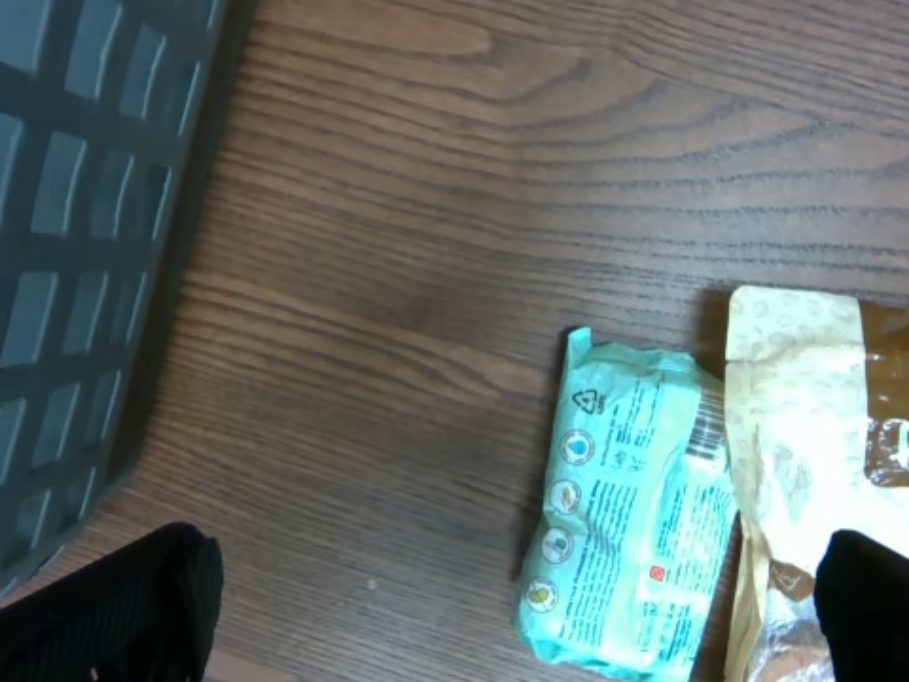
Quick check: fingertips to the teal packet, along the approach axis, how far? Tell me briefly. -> Close to 9.8 cm.
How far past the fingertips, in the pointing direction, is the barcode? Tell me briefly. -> About 11.7 cm along the axis.
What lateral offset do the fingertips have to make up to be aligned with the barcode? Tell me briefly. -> About 7.3 cm to the right.
